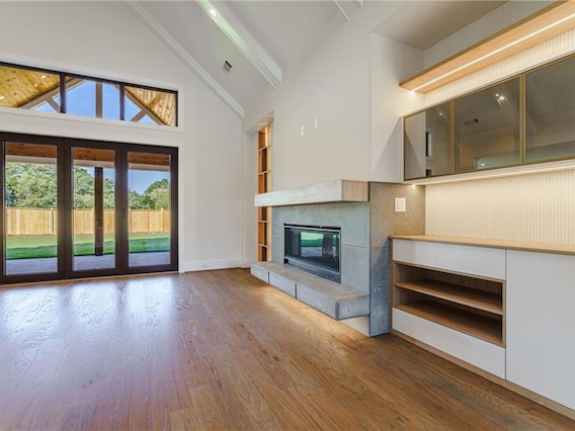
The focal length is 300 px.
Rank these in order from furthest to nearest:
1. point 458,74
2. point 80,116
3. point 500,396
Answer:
1. point 80,116
2. point 458,74
3. point 500,396

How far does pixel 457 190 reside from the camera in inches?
108

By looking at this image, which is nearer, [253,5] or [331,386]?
[331,386]

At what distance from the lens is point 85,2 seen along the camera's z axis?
16.1 ft

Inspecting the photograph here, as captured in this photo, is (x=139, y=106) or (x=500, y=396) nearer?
(x=500, y=396)

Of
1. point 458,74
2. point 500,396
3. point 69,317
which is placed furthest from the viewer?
point 69,317

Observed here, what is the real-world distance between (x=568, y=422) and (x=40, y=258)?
647 cm

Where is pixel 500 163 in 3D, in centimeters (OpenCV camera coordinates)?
(150, -37, 212)

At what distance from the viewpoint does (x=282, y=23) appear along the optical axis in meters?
3.72

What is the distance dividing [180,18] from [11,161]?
3.51m

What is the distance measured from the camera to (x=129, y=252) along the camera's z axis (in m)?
5.31

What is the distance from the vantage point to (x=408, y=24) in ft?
8.64

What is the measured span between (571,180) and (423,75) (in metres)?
1.39

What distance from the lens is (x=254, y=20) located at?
154 inches

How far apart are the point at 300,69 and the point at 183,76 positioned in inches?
109

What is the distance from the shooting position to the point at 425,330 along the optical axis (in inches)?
97.8

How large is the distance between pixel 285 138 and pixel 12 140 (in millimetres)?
4262

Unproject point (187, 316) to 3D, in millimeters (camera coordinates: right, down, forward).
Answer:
(-1074, 1084, 3201)

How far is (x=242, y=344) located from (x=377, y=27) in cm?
305

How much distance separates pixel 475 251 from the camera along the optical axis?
2151 millimetres

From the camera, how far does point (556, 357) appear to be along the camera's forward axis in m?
1.72

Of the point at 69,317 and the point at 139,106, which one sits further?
the point at 139,106

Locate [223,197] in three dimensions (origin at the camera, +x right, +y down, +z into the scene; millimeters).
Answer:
(-1298, -355, 6002)
